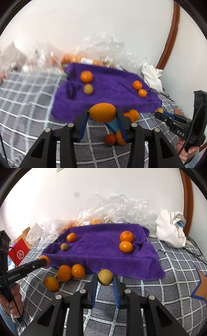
estimated depth of the reddish fruit seen at (110, 140) (cm) ... 12
the spot at (55, 63) vs the spot at (109, 132) nearer ... spot at (109, 132)
the spot at (99, 139) camera depth (cm) ... 13
closest between the spot at (44, 119) and the spot at (81, 87) ... spot at (44, 119)
distance from camera to the spot at (92, 148) (cm) ... 11
